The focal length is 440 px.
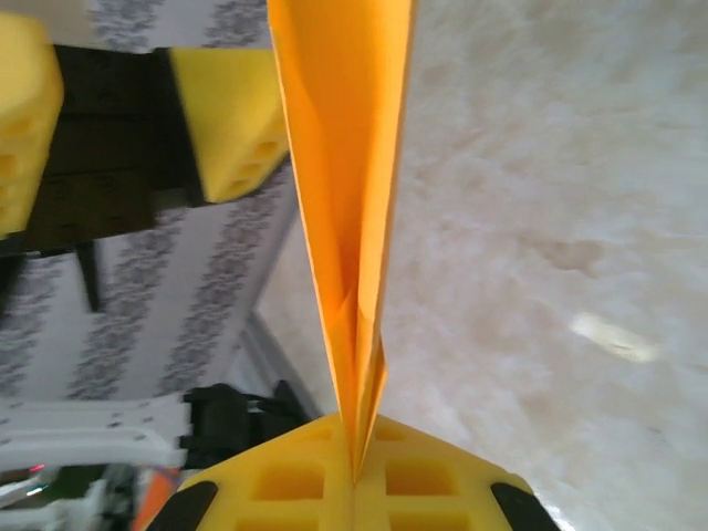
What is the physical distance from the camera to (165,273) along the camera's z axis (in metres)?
0.69

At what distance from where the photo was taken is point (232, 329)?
75.7cm

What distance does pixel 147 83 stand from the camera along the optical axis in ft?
0.51

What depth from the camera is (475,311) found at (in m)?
0.38

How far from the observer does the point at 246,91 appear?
0.12 m

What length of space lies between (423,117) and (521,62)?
0.14 meters

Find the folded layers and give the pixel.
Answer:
[342,166]

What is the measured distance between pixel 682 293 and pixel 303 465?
0.28 meters

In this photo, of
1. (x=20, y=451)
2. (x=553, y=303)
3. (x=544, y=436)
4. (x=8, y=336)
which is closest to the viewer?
(x=544, y=436)

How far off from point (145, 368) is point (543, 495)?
0.63 metres

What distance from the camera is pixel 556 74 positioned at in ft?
1.27

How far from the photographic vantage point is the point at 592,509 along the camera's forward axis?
0.867ft

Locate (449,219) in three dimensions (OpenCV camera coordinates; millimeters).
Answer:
(97, -51, 443)

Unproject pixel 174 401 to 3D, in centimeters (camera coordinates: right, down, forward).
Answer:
(-18.8, 13.6, 45.2)

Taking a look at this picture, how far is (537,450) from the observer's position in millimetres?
302

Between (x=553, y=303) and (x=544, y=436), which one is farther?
(x=553, y=303)

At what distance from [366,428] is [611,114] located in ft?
1.18

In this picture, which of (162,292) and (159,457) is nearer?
(159,457)
